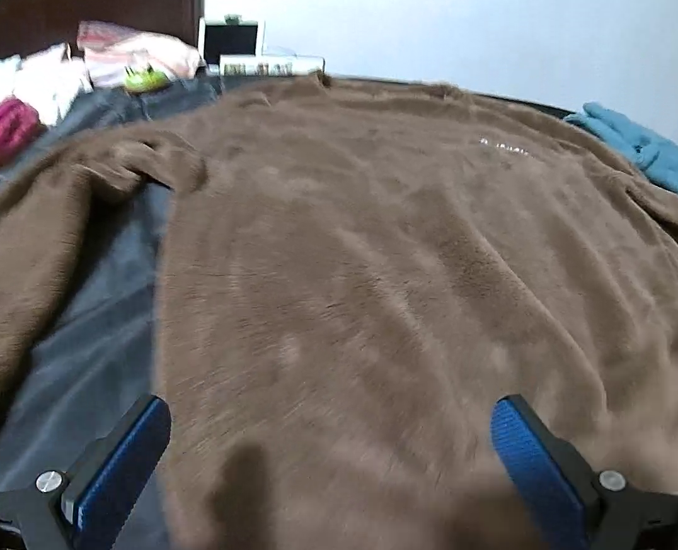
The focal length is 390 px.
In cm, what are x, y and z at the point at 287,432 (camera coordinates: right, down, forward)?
(-2.1, 6.3, 14.5)

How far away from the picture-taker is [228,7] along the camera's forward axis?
1041 mm

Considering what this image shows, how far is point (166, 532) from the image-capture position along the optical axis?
110mm

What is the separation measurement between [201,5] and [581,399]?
1.451 meters

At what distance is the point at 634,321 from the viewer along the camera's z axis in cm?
20.2

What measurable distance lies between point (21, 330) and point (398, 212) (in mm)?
256

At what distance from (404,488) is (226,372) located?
0.300 ft

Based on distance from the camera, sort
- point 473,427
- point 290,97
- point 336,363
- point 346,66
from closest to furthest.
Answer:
point 473,427 → point 336,363 → point 290,97 → point 346,66

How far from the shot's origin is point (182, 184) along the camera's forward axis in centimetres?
26.8

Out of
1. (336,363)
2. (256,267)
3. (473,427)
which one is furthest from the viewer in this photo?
(256,267)

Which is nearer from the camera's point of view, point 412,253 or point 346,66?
point 412,253

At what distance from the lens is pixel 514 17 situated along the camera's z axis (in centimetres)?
89.2

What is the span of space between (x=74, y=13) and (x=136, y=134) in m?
1.499

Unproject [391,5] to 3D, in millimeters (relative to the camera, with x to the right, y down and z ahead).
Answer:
(164, -823, 964)

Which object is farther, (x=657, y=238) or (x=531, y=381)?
(x=657, y=238)

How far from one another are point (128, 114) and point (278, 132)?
0.766 ft

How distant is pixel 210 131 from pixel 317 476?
335 millimetres

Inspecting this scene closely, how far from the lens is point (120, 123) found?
40.1cm

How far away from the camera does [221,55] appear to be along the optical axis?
3.292ft

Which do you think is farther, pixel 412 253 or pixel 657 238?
pixel 657 238

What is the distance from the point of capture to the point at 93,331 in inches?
7.16

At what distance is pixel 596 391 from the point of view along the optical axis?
0.158 metres

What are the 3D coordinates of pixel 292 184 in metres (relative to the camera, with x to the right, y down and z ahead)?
(-0.035, -0.068, 0.285)
